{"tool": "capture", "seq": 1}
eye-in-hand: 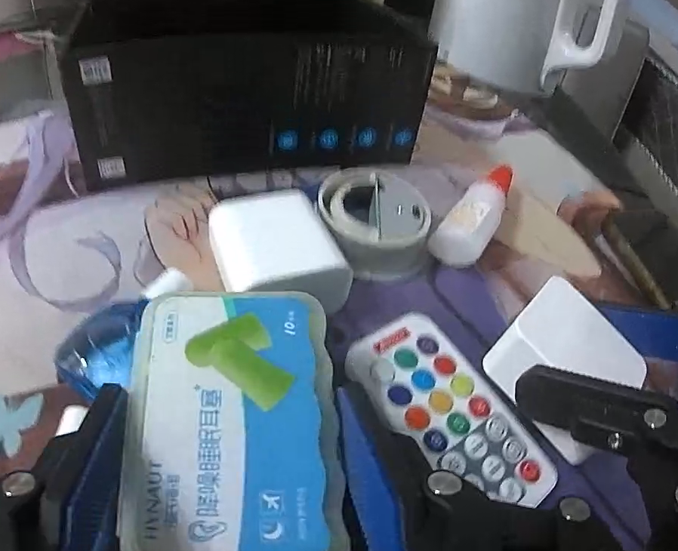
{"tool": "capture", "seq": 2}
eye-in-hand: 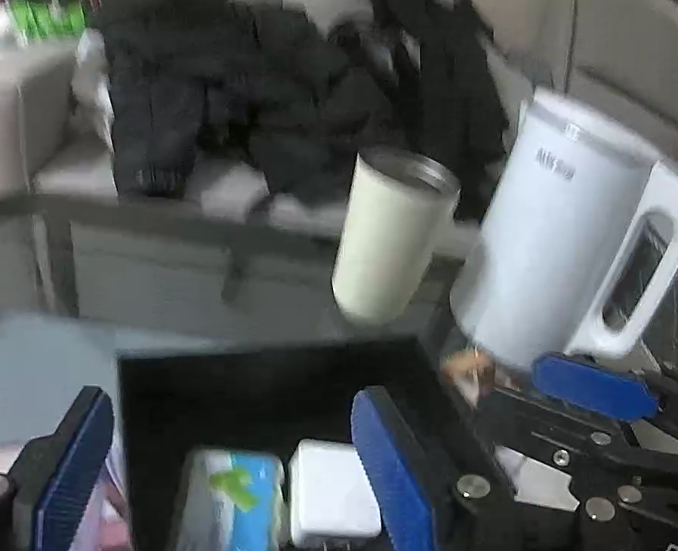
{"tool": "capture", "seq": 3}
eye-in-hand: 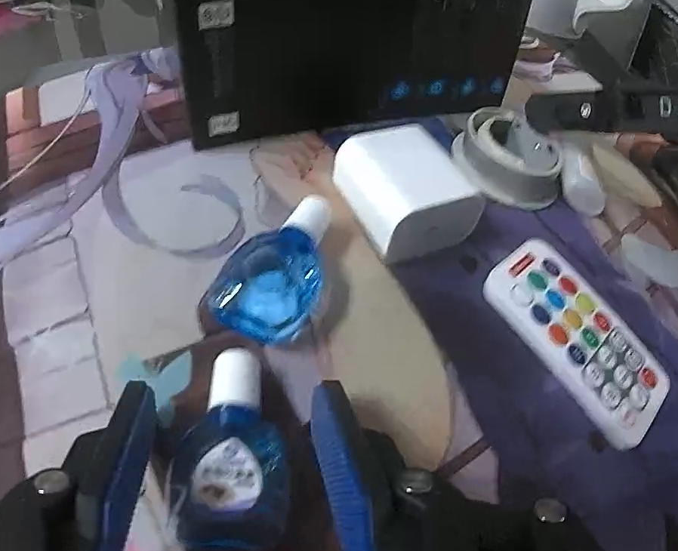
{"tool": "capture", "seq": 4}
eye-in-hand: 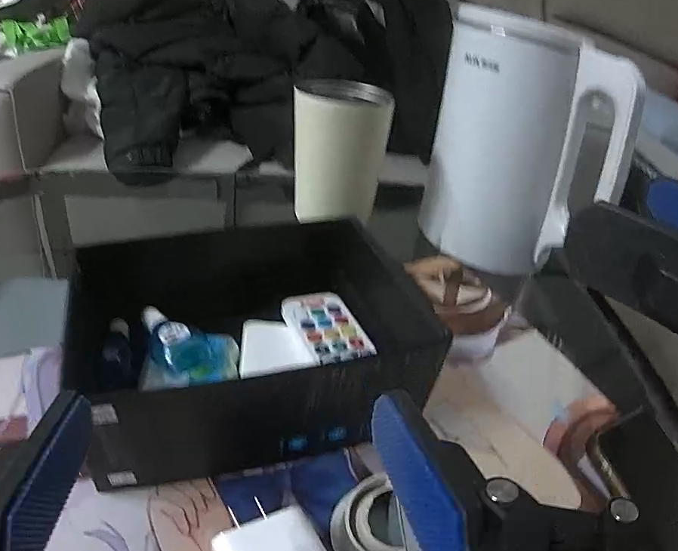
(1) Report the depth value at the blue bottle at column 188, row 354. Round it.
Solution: about 0.23m
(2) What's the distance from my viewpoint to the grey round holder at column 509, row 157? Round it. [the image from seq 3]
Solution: about 0.19m
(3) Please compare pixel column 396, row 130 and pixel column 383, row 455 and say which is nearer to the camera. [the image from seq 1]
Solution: pixel column 383, row 455
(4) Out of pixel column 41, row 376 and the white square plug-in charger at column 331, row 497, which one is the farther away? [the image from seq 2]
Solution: pixel column 41, row 376
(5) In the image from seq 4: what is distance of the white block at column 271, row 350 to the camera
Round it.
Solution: about 0.25m
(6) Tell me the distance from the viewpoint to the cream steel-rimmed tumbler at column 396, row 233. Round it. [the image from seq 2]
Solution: about 0.34m
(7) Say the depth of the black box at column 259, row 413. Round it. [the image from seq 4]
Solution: about 0.19m
